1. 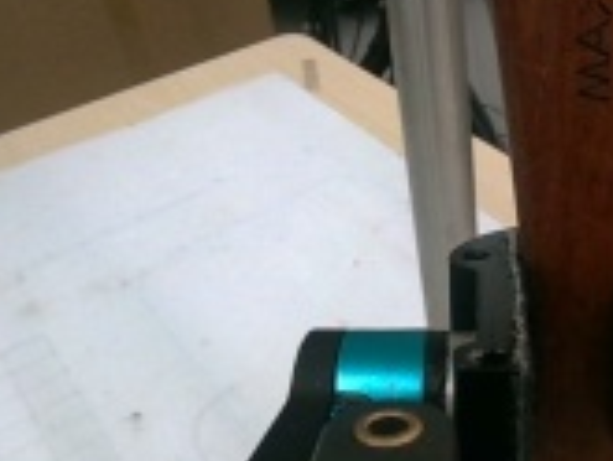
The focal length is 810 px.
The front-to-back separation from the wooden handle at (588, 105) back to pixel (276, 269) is 17.5 inches.
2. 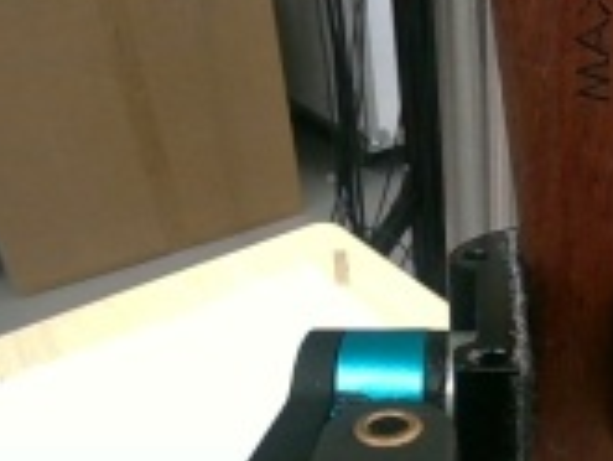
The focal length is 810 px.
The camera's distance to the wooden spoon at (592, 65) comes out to 3.1 inches.
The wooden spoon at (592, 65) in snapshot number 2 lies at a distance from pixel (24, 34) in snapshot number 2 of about 76.9 inches.
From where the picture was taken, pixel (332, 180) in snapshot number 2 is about 94.9 inches away.
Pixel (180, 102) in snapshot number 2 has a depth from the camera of 81.0 inches.
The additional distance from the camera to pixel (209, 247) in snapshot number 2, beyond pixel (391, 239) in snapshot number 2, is 25.4 inches.
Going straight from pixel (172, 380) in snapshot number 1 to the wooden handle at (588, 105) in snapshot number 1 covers 16.0 inches.
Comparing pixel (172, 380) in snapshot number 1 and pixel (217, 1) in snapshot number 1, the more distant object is pixel (217, 1) in snapshot number 1.
